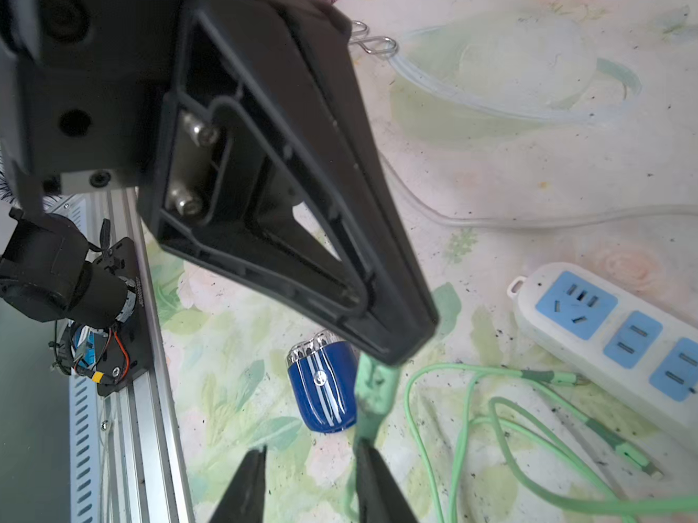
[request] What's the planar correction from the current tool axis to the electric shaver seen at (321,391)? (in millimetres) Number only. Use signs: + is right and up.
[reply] [6, -113]
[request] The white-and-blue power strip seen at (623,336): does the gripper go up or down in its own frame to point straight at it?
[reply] down
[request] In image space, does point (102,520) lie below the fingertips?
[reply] yes
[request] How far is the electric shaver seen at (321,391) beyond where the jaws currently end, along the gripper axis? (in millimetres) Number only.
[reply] 136
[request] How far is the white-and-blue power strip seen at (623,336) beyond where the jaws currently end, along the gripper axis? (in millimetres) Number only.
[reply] 112
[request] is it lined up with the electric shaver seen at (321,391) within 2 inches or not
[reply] no
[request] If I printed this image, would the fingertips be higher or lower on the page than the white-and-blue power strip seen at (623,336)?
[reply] lower
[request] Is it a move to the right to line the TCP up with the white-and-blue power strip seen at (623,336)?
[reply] yes
